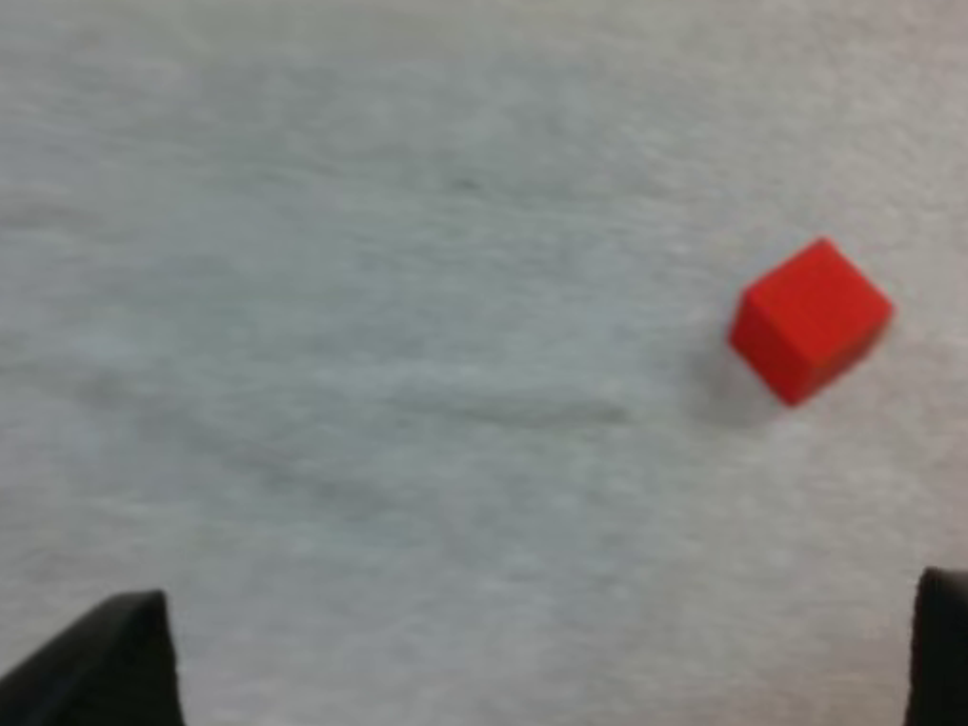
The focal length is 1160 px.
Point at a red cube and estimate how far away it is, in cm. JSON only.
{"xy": [810, 319], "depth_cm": 42.4}
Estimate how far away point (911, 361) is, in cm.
45.7
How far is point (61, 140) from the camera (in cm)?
52.0
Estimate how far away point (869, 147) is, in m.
0.501
